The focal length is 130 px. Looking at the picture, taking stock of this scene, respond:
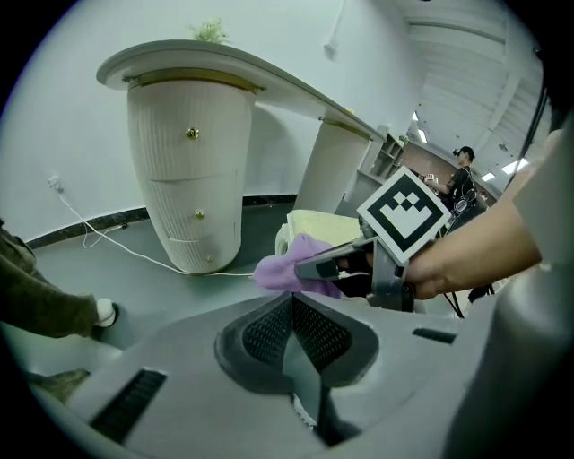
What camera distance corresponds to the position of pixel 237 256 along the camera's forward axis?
2.290ft

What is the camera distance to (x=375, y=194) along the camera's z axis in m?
0.11

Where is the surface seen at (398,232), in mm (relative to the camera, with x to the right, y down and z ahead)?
(93, 4, 97)

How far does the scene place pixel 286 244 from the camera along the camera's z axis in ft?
1.38

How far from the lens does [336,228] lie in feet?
1.20

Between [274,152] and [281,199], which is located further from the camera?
[281,199]

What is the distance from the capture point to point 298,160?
104.0 cm

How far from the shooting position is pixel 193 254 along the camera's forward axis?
0.44 metres

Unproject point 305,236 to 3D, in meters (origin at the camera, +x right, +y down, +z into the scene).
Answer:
(0.026, 0.013, 0.221)

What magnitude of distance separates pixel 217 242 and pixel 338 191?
687mm

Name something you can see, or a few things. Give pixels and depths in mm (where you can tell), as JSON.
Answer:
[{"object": "seat", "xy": [319, 226], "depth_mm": 351}, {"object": "white cable", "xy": [108, 238]}, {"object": "cloth", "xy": [287, 270], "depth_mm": 202}]

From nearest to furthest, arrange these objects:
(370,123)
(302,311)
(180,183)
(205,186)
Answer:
(302,311) < (180,183) < (205,186) < (370,123)

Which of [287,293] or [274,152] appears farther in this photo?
[274,152]

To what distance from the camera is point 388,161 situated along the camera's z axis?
1.62m

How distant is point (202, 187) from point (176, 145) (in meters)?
0.13

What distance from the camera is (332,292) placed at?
18.7 cm

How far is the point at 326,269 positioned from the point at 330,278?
0.042ft

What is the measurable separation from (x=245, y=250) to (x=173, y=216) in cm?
46.3
